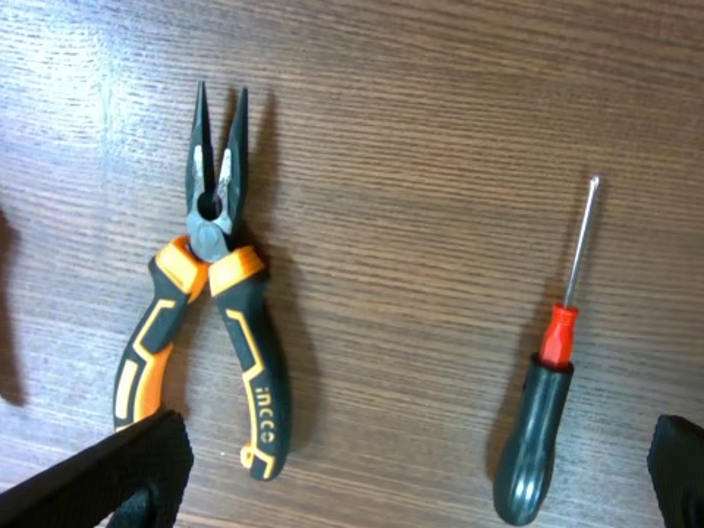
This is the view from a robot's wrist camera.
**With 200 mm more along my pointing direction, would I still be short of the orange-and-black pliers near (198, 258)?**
No

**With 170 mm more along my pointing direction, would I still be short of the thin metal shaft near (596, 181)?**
No

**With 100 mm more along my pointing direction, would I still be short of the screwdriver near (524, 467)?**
No

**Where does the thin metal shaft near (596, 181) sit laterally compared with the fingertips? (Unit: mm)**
66 mm to the right

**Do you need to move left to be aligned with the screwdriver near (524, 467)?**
No

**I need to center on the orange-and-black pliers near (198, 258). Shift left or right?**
Left

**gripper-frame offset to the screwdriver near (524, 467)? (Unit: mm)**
42 mm to the right, 84 mm down, 69 mm forward

